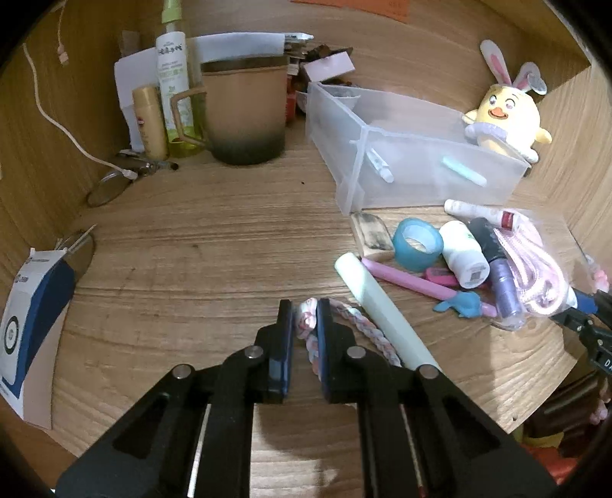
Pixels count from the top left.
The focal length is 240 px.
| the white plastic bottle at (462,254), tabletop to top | 1.3 inches |
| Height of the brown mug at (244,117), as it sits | 4.4 inches |
